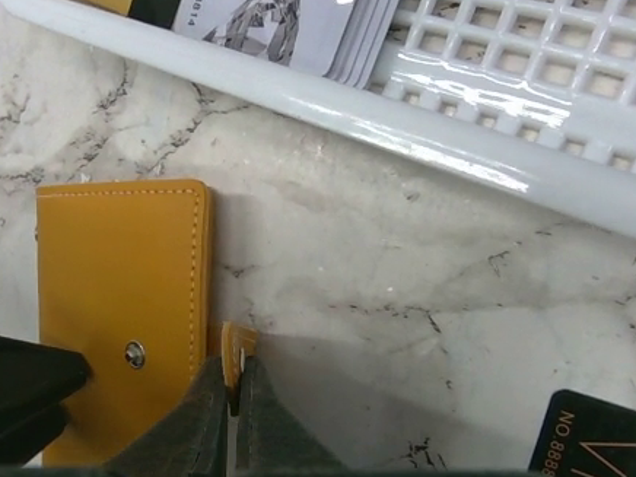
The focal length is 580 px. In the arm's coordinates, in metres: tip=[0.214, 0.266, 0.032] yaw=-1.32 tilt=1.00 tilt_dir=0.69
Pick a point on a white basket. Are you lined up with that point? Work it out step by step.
White basket: pixel (562, 82)
Where the gripper would land, going straight down: (278, 364)
Offset right in the picture ≈ 0.074 m
Offset up in the picture ≈ 0.065 m
Picture right, in the arm's axes = (cos(yaw), sin(yaw)) = (cos(-1.32), sin(-1.32)) = (0.248, -0.969)
Picture up, in the arm's axes = (-sin(yaw), cos(yaw)) = (0.969, 0.248)
Move = offset right × picture right + offset up × picture up = 0.074 × (0.248, -0.969) + 0.065 × (0.969, 0.248) = (0.081, -0.056) m
New position = tip + move = (0.214, 0.266) + (0.081, -0.056) = (0.295, 0.210) m
Length of the move = √(0.081² + (-0.056)²) = 0.098 m
Lined up (within 0.02 m)? 0.098 ≥ 0.02, so no
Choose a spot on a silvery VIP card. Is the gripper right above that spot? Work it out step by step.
Silvery VIP card: pixel (274, 2)
Where the gripper would land, going straight down: (278, 364)
Offset right in the picture ≈ 0.012 m
Offset up in the picture ≈ 0.094 m
Picture right, in the arm's axes = (cos(yaw), sin(yaw)) = (cos(-1.32), sin(-1.32)) = (0.248, -0.969)
Picture up, in the arm's axes = (-sin(yaw), cos(yaw)) = (0.969, 0.248)
Move = offset right × picture right + offset up × picture up = 0.012 × (0.248, -0.969) + 0.094 × (0.969, 0.248) = (0.094, 0.012) m
New position = tip + move = (0.214, 0.266) + (0.094, 0.012) = (0.308, 0.278) m
Length of the move = √(0.094² + 0.012²) = 0.095 m
Lined up (within 0.02 m)? 0.095 ≥ 0.02, so no
